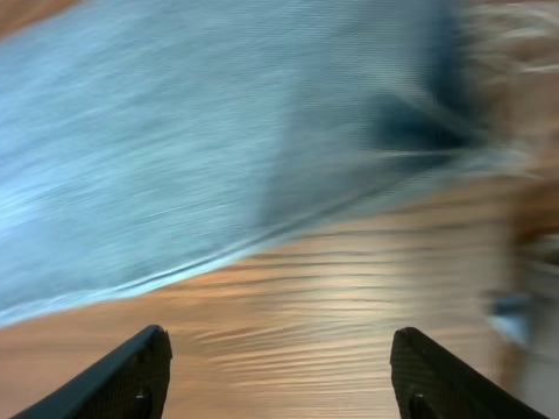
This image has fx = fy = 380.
Q1. What's the depth to the spot at [245, 392]? No need to be exact.
A1. The distance between the lens and the spot at [245, 392] is 9 inches.

Q2. What's the distance from my viewpoint to the spot at [535, 291]? No need to be exact.
A2. The spot at [535, 291] has a depth from the camera of 5 inches.

Q3. how far the spot at [433, 359] from the spot at [535, 291]
No need to be exact.
A3. The spot at [433, 359] and the spot at [535, 291] sit about 3 inches from each other.

Q4. Would you say the spot at [302, 356] sits under 4 inches away from the camera? True or false?
A4. false

Q5. Depth estimate for the spot at [426, 289], please. No need to be exact.
A5. Judging by eye, the spot at [426, 289] is 6 inches from the camera.

Q6. Depth to the spot at [528, 98], please. No need to be exact.
A6. The range from the camera to the spot at [528, 98] is 4 inches.

Q7. Would the spot at [549, 168] be farther from the viewpoint than the spot at [433, 359]? True or false?
A7. true

Q8. distance from the spot at [245, 392] to the spot at [302, 356]? No need to be exact.
A8. From the spot at [245, 392] to the spot at [302, 356] it is 2 inches.

